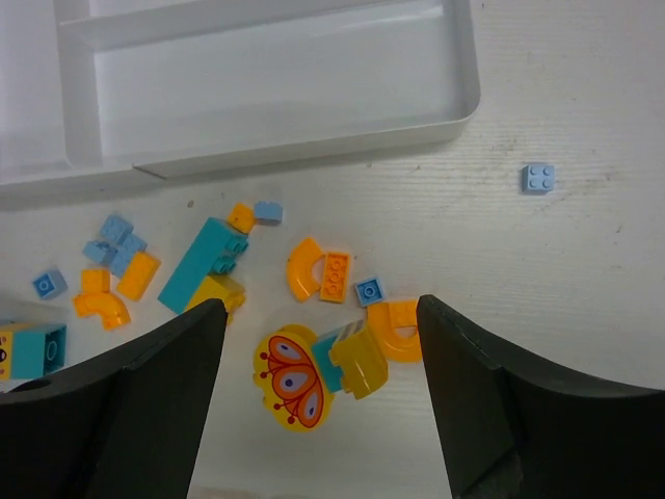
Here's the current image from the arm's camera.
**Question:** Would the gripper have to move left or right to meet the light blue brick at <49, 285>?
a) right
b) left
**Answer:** b

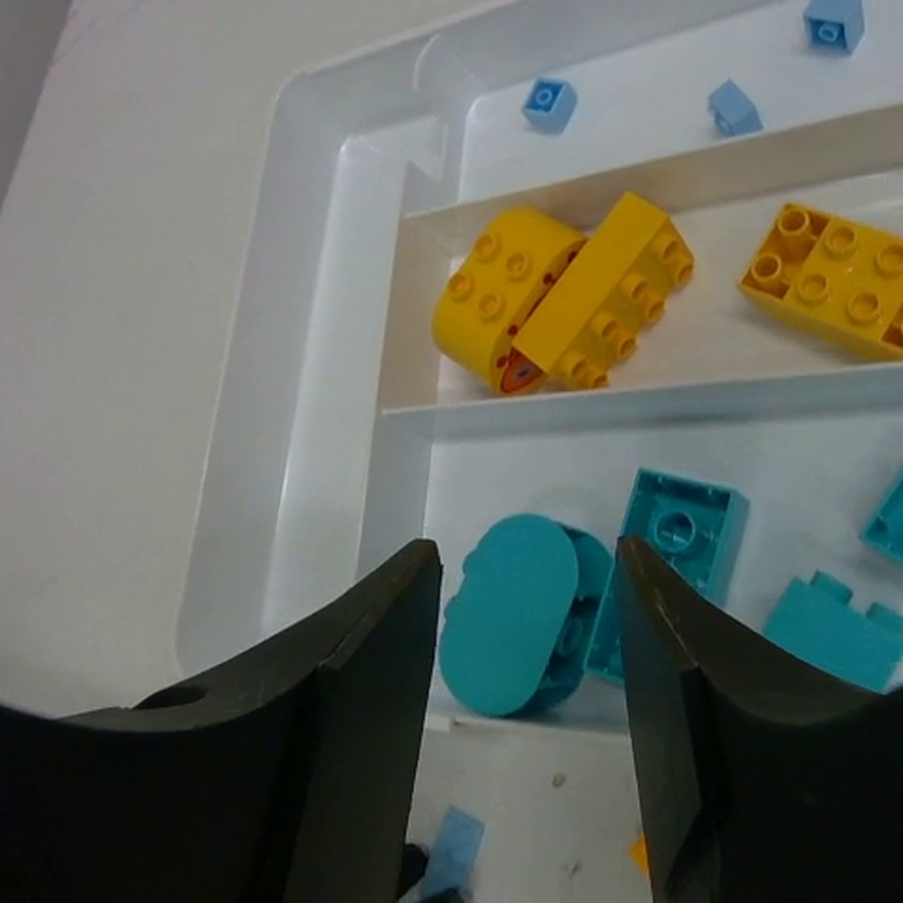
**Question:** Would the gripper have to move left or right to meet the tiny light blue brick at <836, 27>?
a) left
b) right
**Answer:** b

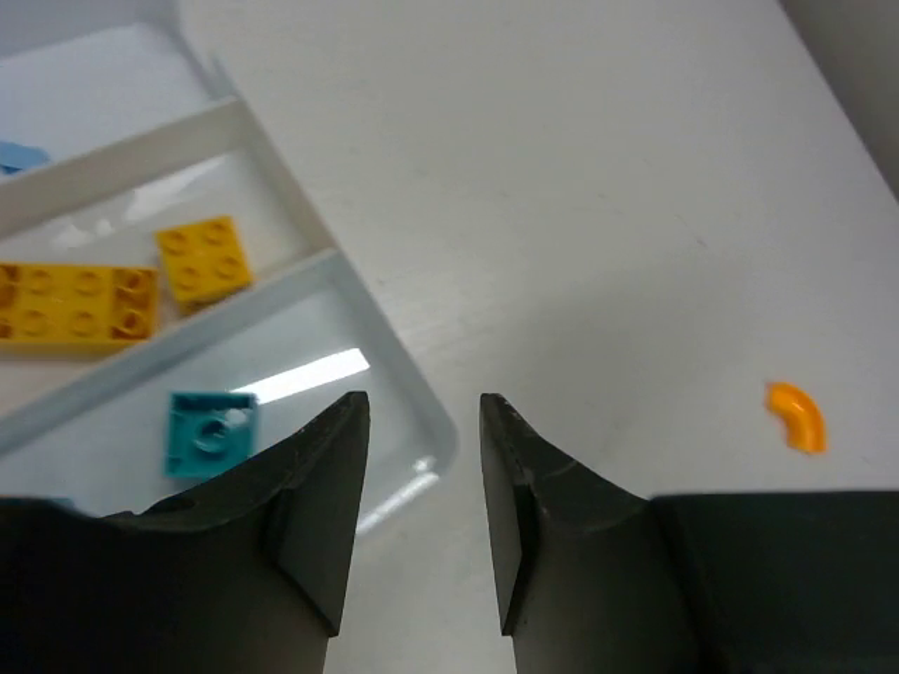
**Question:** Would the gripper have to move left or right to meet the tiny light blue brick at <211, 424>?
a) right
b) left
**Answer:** b

